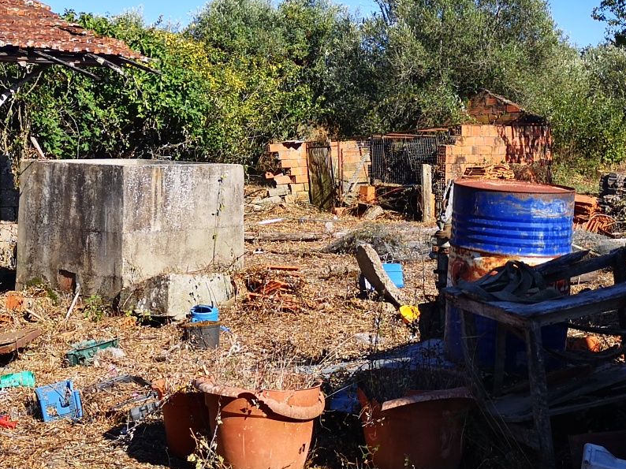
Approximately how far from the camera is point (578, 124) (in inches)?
810

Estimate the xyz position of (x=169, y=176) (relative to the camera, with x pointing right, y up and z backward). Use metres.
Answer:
(-1.49, 0.60, -9.30)

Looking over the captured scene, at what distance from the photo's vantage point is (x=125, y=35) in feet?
48.9

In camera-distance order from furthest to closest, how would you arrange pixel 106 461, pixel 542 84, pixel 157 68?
pixel 542 84 > pixel 157 68 > pixel 106 461

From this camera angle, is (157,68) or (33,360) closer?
(33,360)

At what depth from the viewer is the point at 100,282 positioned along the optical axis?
917 centimetres

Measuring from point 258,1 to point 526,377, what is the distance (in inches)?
1043

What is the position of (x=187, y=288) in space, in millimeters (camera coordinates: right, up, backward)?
(-1243, -536, -8912)

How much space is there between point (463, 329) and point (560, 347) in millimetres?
1083

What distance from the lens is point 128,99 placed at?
1390cm

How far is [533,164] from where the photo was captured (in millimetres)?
18186

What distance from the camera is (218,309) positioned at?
916 centimetres

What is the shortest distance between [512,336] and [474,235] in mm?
725

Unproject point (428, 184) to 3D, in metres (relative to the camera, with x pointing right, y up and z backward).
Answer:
(1.96, 0.90, -16.18)

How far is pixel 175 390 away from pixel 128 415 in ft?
1.25

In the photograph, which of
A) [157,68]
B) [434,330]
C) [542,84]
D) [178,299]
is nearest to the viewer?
[434,330]

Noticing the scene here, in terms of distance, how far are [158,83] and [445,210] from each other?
5.22 meters

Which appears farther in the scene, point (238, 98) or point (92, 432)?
point (238, 98)

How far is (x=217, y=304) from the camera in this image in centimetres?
930

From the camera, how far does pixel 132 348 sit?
801 centimetres

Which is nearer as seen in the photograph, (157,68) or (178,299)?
(178,299)

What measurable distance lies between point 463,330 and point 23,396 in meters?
3.29

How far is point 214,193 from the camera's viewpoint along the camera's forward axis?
9.92 metres
